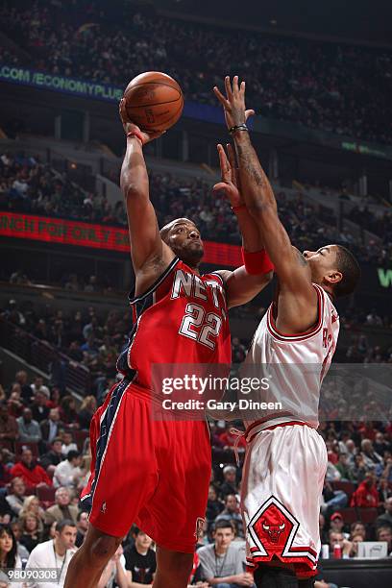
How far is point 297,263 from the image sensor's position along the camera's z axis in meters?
3.69

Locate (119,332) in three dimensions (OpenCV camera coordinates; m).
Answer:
(-1.79, 0.91, 18.52)

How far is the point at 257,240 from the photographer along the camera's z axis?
13.8 feet

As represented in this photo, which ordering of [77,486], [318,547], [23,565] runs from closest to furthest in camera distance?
[318,547]
[23,565]
[77,486]

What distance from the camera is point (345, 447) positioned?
46.1ft

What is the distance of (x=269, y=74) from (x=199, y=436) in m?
28.8

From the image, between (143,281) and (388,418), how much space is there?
43.5ft

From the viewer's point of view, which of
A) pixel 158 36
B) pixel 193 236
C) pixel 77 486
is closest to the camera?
pixel 193 236

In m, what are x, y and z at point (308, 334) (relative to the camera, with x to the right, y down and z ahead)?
(0.54, 0.20, 3.77)

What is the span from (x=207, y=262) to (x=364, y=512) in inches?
441

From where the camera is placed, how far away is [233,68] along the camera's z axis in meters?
30.8

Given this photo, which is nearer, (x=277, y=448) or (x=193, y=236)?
(x=277, y=448)

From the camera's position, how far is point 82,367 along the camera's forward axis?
16047 millimetres

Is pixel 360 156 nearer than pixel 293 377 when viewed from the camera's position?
No

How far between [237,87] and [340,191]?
1081 inches

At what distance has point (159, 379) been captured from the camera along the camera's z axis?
157 inches

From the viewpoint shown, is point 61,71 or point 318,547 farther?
point 61,71

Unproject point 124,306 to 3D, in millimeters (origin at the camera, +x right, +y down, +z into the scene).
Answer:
(-1862, 337, 20531)

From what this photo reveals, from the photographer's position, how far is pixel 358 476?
12898mm

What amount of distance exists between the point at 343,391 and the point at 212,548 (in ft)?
30.3

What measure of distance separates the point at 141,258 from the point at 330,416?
12.5m

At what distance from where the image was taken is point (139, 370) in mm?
3969

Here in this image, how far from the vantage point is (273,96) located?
98.9ft
